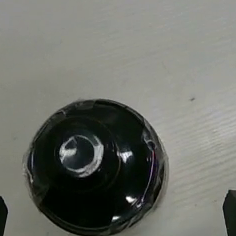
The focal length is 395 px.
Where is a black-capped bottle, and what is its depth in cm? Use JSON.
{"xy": [95, 166], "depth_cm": 13.7}
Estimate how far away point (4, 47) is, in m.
0.289
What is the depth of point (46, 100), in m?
0.280
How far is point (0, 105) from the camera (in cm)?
28.2
